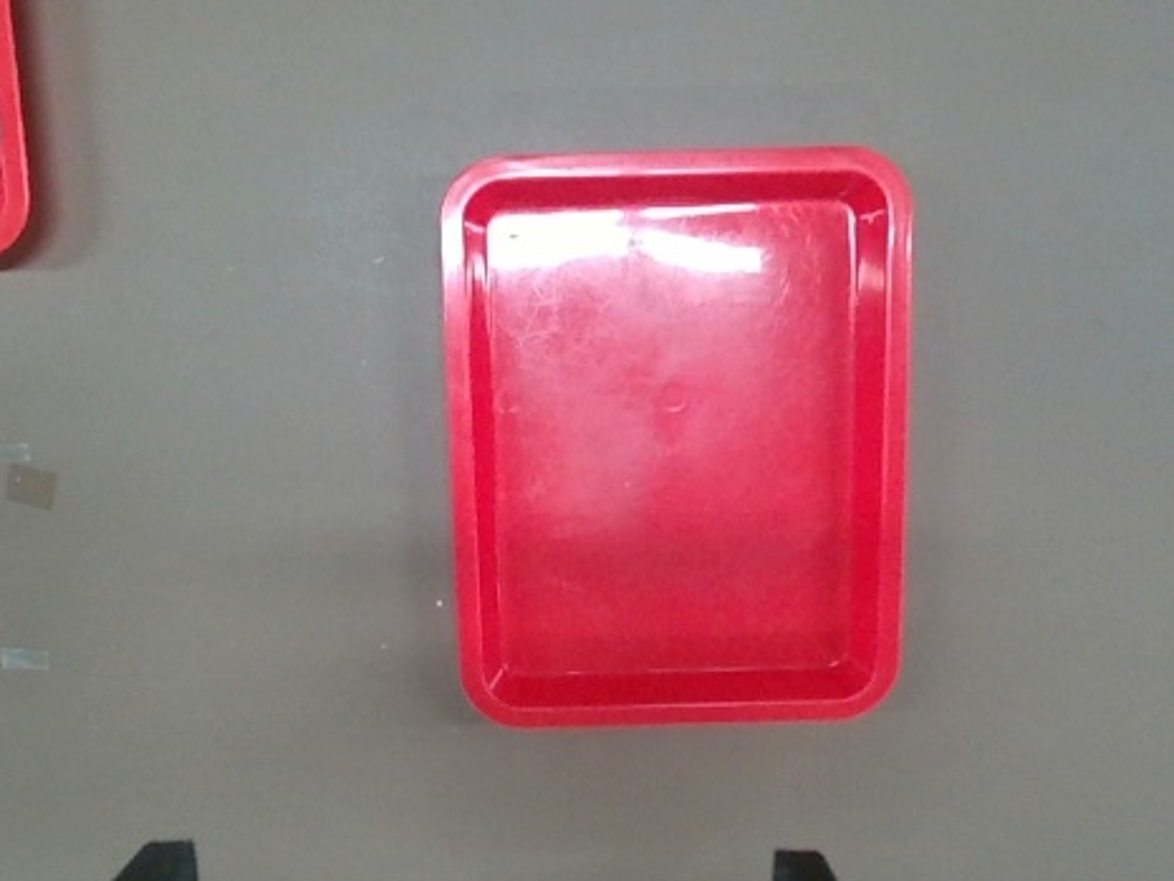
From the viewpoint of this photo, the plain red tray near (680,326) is 22.8 in away.
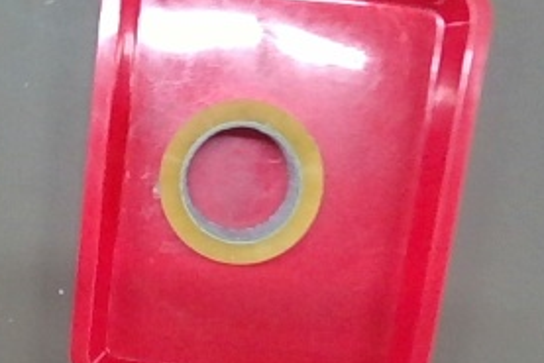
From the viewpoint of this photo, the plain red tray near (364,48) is 21.3 in away.
